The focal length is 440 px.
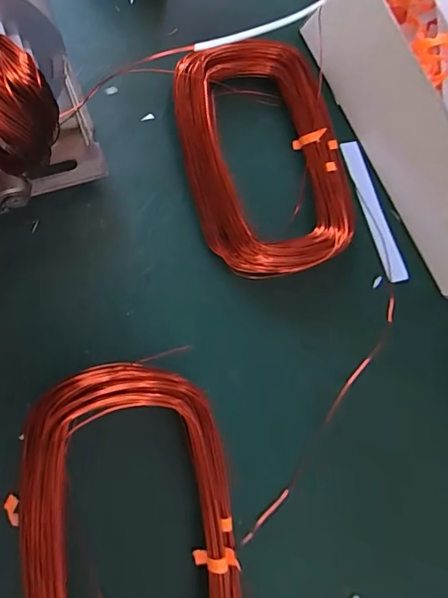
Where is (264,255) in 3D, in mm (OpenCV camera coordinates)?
(21, -37, 313)

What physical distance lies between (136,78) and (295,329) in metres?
0.214

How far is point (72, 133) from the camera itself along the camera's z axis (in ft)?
0.847

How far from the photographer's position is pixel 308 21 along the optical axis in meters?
0.348

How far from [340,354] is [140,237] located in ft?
0.519

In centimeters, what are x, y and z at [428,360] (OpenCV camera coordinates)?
(13.3, 3.0, 37.5)

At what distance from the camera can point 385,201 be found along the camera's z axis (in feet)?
1.225

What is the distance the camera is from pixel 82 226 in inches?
11.24

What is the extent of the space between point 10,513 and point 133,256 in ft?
0.553

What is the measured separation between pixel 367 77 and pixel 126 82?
0.178 m

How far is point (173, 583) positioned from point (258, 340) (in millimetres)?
146

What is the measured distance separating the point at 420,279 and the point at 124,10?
0.308 meters

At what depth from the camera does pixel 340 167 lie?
0.344 metres

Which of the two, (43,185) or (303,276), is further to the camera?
(303,276)

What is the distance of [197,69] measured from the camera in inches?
11.90

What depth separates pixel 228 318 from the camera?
314 mm

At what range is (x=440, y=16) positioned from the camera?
33.6cm

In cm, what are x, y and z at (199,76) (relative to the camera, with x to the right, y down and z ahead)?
(-1.9, -16.9, 30.4)

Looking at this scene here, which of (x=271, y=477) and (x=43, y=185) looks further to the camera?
(x=271, y=477)

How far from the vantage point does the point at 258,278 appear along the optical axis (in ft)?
1.077
